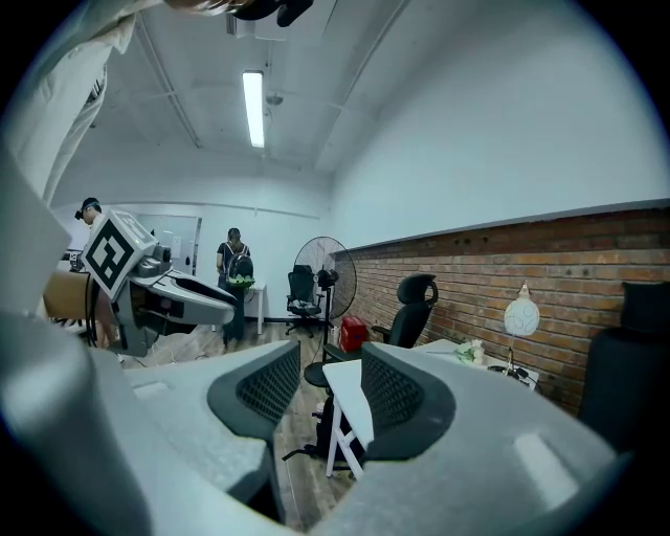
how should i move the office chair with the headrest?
hold it by the backrest and roll it slowly, keeping clear of the things around it.
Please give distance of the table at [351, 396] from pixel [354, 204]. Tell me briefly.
Just about 205 centimeters.
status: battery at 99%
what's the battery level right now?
the battery is at 99%.
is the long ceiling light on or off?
it's on and glowing bright white.
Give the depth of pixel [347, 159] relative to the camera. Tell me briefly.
Estimated at 236 centimeters.
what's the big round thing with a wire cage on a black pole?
it's a large standing fan.
